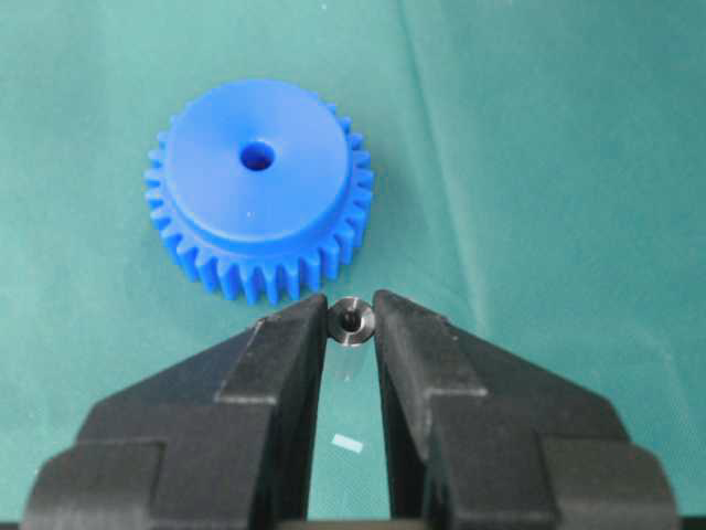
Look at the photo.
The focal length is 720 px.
Of the shaft at 353,322 and the surface at 620,336, the camera is farther from the surface at 620,336.
Comparing the surface at 114,389 with the surface at 635,56, the object at greater depth is the surface at 635,56.
In camera coordinates, the surface at 150,114 has a depth of 0.313 metres.
